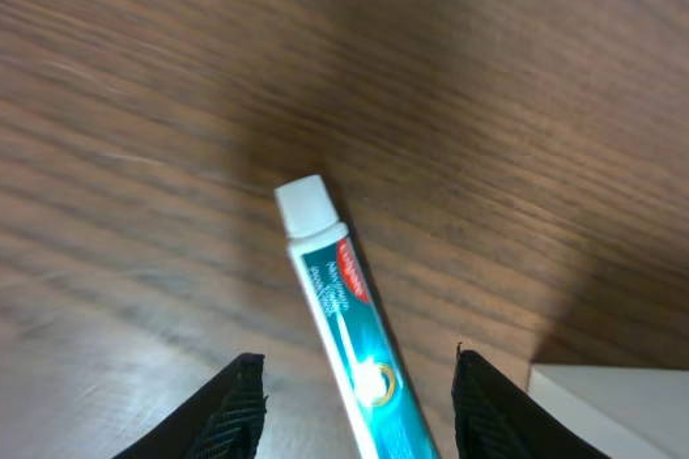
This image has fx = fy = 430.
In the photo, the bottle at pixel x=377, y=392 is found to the right of the gripper.
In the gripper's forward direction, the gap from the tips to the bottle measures 3.8 cm.
